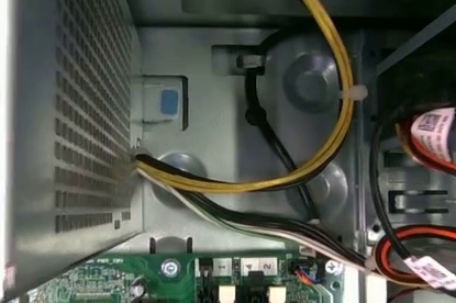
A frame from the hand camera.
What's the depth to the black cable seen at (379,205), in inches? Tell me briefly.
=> Approximately 5.7 inches.
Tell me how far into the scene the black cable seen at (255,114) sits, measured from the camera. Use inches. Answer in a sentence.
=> I'd estimate 8.2 inches.
